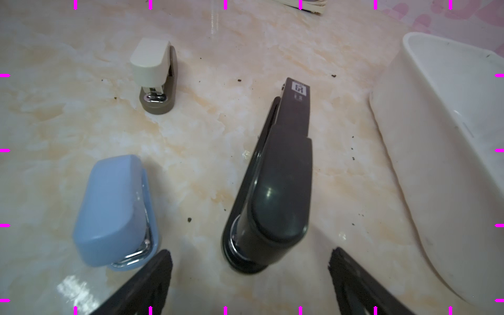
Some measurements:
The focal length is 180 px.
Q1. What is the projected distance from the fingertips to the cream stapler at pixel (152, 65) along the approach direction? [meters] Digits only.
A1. 0.082

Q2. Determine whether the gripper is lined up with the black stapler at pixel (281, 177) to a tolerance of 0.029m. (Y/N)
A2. N

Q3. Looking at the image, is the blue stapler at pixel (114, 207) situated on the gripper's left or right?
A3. left

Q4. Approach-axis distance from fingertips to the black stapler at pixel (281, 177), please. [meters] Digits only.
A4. 0.007

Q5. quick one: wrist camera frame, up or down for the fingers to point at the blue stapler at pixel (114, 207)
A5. up

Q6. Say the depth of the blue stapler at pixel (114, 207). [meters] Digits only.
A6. 0.084

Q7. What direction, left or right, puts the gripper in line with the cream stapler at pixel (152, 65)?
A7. left

